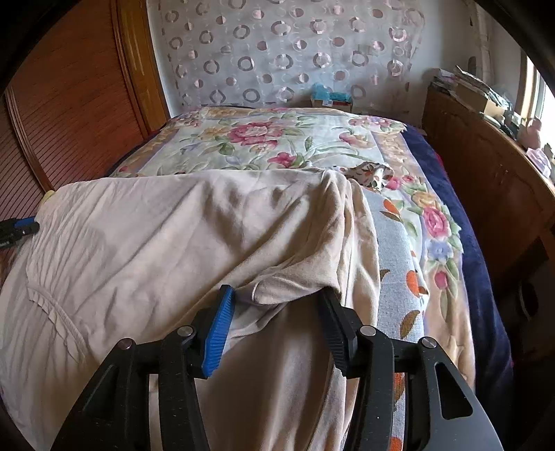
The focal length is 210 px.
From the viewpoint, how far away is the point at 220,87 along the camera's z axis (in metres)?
1.460

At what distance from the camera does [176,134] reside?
956 millimetres

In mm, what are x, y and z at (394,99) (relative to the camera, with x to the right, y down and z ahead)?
(918, -1067, 1237)

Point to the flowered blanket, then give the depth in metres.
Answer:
(278,139), 0.856 metres

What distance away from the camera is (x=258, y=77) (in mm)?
1372

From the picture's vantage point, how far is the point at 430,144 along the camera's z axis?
1182 millimetres

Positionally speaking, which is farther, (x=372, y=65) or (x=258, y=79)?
(x=258, y=79)

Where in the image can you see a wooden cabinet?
[486, 180]

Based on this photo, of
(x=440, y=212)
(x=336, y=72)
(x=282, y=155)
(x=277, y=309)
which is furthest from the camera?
(x=336, y=72)

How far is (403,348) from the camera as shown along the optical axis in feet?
0.217

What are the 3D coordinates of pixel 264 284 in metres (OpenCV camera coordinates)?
(-0.005, 0.024, 0.108)

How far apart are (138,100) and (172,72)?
2.875 ft

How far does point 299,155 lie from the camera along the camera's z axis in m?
0.766

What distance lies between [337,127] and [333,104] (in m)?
0.579

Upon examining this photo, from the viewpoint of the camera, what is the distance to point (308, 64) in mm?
1227

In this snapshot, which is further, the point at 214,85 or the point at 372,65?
the point at 214,85

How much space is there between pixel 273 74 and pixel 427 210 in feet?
5.026

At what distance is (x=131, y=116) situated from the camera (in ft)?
2.690

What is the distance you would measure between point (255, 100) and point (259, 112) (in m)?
0.628
